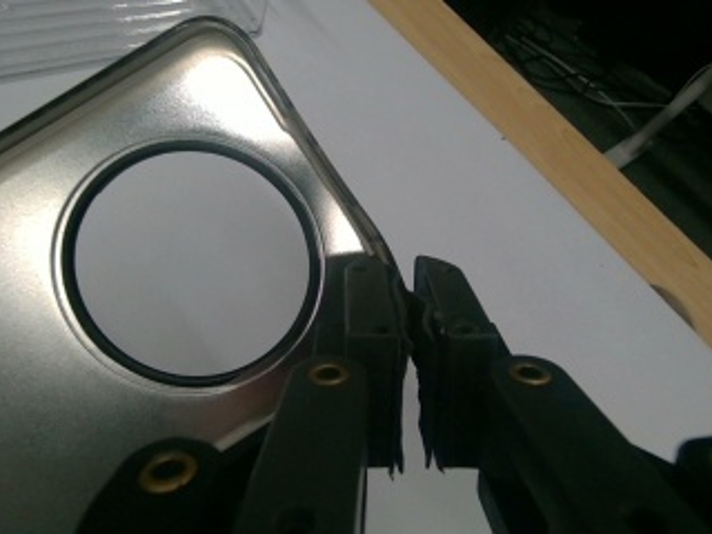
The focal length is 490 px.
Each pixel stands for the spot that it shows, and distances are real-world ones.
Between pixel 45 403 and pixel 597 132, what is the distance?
5.733 feet

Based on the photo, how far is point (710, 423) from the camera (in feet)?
0.822

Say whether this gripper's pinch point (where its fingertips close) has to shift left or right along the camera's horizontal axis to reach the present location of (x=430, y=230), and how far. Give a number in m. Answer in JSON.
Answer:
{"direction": "right", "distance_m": 0.031}

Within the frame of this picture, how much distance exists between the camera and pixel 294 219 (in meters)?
0.091

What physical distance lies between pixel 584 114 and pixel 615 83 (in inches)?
11.40

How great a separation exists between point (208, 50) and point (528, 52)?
183.4 centimetres

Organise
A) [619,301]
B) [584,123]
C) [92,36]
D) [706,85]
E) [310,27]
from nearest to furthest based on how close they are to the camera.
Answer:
[92,36] → [619,301] → [310,27] → [706,85] → [584,123]

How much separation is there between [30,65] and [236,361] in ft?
0.731

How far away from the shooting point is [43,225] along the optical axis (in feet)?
0.272

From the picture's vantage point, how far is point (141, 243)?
87mm

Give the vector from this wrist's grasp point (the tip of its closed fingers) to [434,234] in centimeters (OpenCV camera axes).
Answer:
(3.3, -2.4, 14.4)

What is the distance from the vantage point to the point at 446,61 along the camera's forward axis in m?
0.364

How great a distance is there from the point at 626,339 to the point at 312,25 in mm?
266

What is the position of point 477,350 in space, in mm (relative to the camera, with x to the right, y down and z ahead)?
(18, 13, 73)

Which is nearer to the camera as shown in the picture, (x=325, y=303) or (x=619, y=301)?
(x=325, y=303)

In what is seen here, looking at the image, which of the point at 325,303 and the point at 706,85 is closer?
the point at 325,303

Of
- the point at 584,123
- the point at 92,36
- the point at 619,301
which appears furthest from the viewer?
the point at 584,123

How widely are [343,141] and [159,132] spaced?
19.1 centimetres

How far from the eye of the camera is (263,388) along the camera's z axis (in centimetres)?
9.3

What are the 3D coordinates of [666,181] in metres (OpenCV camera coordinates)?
(0.971, -0.268, 1.501)

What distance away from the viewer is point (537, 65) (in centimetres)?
164.0

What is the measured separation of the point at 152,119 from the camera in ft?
0.284

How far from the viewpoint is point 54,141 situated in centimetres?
8.3

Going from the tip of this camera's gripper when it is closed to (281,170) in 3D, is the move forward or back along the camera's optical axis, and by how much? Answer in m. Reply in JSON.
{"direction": "back", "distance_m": 0.023}

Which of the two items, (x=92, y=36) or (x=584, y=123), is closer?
(x=92, y=36)

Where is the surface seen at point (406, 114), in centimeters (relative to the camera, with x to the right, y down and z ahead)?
(3.1, -9.3, 29.5)

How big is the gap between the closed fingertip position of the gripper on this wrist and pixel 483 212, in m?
0.179
